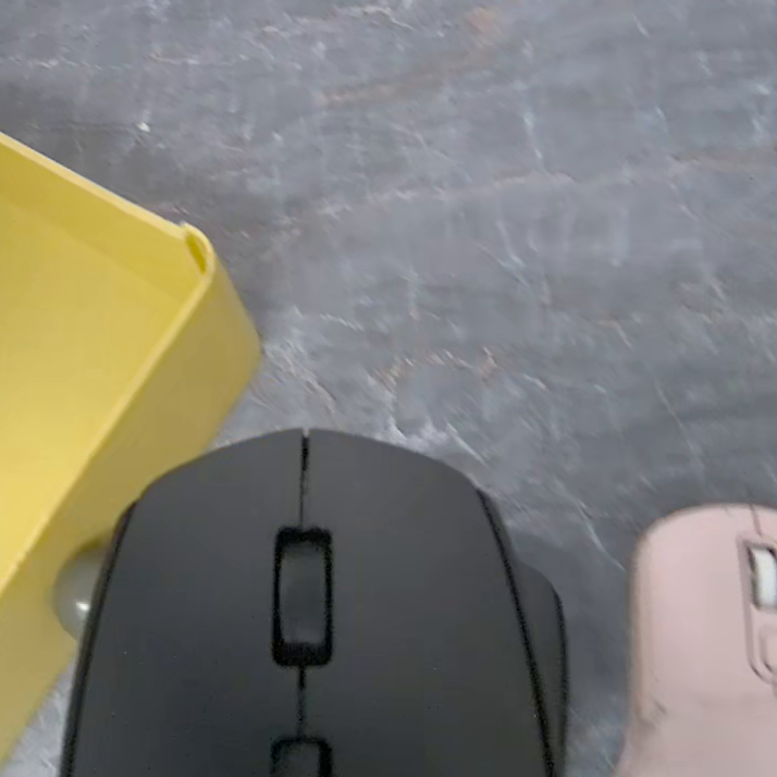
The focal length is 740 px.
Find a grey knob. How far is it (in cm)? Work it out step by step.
Location: (63, 605)
Edges: (64, 628), (85, 548)
Size in the image = sqrt((85 - 64)**2 + (628 - 548)**2) = 83 px
True size ~ 2.4 cm
Distance from the camera = focal length * true size / size in the image = 740 * 2.4 / 83 = 21.4 cm
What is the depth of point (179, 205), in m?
0.295
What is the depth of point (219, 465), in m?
0.091
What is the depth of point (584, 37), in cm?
27.7
